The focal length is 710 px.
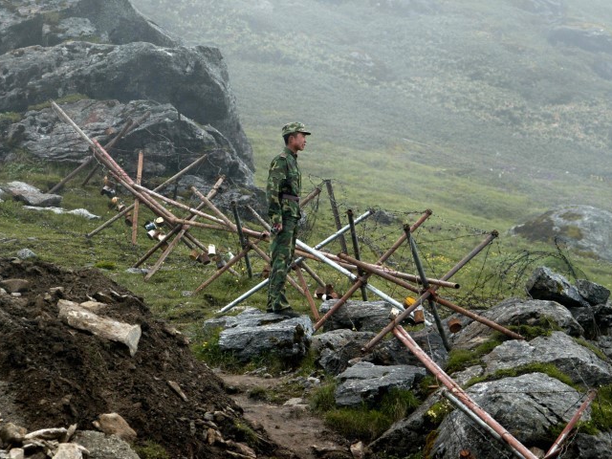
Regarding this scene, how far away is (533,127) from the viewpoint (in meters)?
74.8

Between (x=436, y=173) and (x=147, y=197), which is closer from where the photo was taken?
(x=147, y=197)

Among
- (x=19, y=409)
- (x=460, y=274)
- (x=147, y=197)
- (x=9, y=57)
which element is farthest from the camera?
(x=9, y=57)

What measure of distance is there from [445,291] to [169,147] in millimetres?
12458

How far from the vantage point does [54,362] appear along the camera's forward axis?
7486 mm

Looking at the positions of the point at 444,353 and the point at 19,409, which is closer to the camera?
the point at 19,409

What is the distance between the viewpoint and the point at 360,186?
4283 cm

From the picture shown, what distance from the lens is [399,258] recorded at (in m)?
25.6

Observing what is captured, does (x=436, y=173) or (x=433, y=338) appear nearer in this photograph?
(x=433, y=338)

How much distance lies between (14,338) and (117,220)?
53.2ft

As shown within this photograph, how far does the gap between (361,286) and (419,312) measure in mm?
1983

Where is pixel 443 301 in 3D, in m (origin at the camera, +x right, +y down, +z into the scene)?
(2.30, 1.21, 11.74)

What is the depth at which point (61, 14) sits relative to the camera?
1284 inches

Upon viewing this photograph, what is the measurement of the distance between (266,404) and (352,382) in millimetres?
1479

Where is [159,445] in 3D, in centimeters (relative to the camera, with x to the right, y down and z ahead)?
(-152, 224, 738)

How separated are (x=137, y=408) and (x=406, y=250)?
2152 cm

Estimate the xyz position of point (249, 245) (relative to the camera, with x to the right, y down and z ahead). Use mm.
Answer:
(-1376, 382, 17144)

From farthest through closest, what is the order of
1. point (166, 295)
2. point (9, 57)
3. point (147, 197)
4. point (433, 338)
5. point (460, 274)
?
1. point (9, 57)
2. point (460, 274)
3. point (147, 197)
4. point (166, 295)
5. point (433, 338)

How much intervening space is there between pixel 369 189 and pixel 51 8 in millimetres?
20011

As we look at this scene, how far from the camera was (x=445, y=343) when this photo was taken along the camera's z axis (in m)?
11.6

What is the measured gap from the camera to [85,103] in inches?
1128

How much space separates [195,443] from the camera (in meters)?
7.81

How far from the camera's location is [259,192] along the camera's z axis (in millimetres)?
28320
